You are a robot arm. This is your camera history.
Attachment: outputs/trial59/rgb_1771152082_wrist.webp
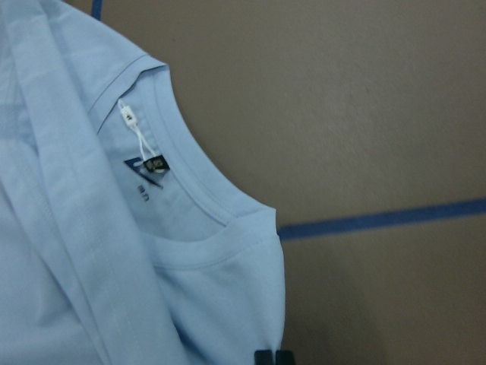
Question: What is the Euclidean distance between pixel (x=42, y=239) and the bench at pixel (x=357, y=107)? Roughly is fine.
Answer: The direct distance between pixel (x=42, y=239) and the bench at pixel (x=357, y=107) works out to 24 centimetres.

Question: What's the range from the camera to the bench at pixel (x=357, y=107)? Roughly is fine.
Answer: The distance between the lens and the bench at pixel (x=357, y=107) is 26 centimetres.

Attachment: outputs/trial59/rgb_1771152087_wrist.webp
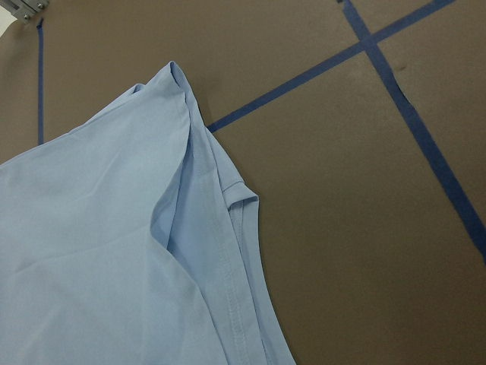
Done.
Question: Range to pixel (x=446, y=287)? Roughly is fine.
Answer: Seen from the camera, pixel (x=446, y=287) lies at a depth of 21 centimetres.

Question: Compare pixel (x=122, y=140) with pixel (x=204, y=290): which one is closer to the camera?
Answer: Between pixel (x=122, y=140) and pixel (x=204, y=290), the one more in the foreground is pixel (x=204, y=290).

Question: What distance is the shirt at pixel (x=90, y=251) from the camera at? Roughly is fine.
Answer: Seen from the camera, the shirt at pixel (x=90, y=251) lies at a depth of 36 centimetres.

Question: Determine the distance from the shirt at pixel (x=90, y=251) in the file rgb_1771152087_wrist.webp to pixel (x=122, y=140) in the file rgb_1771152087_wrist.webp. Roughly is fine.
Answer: The distance of the shirt at pixel (x=90, y=251) in the file rgb_1771152087_wrist.webp from pixel (x=122, y=140) in the file rgb_1771152087_wrist.webp is about 12 centimetres.

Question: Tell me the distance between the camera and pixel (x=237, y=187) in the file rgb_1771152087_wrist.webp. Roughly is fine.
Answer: The image puts pixel (x=237, y=187) in the file rgb_1771152087_wrist.webp at a depth of 30 centimetres.

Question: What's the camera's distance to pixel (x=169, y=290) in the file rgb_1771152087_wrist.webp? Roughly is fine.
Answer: Seen from the camera, pixel (x=169, y=290) in the file rgb_1771152087_wrist.webp lies at a depth of 30 centimetres.

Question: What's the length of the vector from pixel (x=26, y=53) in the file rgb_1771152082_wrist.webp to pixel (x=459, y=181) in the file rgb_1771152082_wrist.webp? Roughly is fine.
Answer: Measured in 3D, the distance from pixel (x=26, y=53) in the file rgb_1771152082_wrist.webp to pixel (x=459, y=181) in the file rgb_1771152082_wrist.webp is 35 centimetres.

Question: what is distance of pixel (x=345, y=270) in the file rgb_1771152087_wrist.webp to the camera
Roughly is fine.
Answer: Seen from the camera, pixel (x=345, y=270) in the file rgb_1771152087_wrist.webp lies at a depth of 24 centimetres.

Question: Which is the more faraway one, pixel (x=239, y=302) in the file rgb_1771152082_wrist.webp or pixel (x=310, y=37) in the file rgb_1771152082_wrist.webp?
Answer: Of pixel (x=239, y=302) in the file rgb_1771152082_wrist.webp and pixel (x=310, y=37) in the file rgb_1771152082_wrist.webp, the more remote from the camera is pixel (x=310, y=37) in the file rgb_1771152082_wrist.webp.

